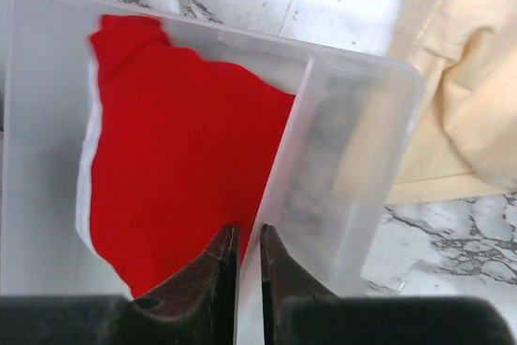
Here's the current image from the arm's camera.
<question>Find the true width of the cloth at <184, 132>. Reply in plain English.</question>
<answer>It measures about 3.0 inches.</answer>
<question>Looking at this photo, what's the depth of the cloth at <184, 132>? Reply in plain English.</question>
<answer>Its depth is about 5.7 inches.</answer>
